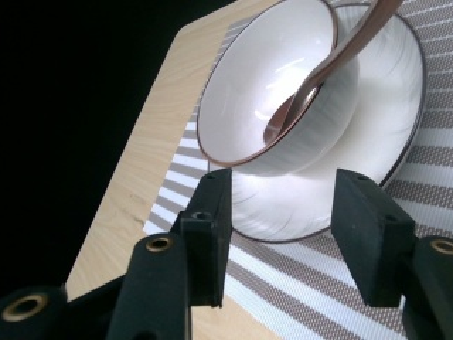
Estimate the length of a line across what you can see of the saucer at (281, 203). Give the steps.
Physical span ≈ 14.3 cm
Edge pixels: (249, 237), (423, 67)
Span in the image = √((423 − 249)² + (237 − 67)²) = 243 px
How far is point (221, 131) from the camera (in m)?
0.221
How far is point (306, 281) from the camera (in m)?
0.200
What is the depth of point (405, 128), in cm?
17.4
